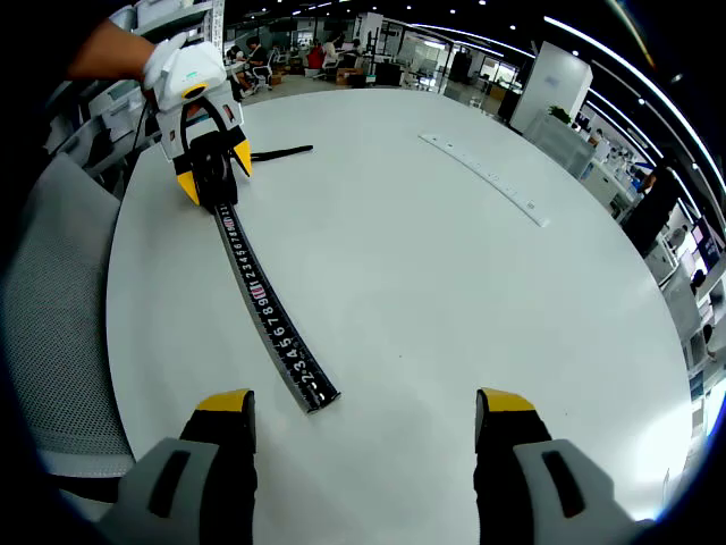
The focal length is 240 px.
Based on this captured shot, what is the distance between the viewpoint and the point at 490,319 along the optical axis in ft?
0.66

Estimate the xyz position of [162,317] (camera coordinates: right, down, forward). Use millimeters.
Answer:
(-188, 34, 160)

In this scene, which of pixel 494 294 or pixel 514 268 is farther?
pixel 514 268

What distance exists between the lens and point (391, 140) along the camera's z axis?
383mm

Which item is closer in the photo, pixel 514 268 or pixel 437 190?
pixel 514 268

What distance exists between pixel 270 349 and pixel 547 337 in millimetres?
266

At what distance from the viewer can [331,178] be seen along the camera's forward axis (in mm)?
288

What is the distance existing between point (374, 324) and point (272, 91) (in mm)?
4338

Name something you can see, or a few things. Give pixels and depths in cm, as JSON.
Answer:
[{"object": "blade", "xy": [267, 307], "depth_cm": 17.2}]

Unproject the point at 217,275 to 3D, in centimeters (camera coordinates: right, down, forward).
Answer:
(-13.9, -0.5, 19.2)

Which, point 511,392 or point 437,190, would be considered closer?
point 511,392

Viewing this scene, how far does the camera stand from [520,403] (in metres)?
0.08

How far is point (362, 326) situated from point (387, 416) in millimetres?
72

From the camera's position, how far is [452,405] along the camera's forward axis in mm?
157

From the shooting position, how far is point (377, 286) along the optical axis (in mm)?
207

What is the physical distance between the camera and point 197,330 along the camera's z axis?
161 mm

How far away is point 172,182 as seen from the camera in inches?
10.60

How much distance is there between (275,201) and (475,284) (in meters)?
0.24
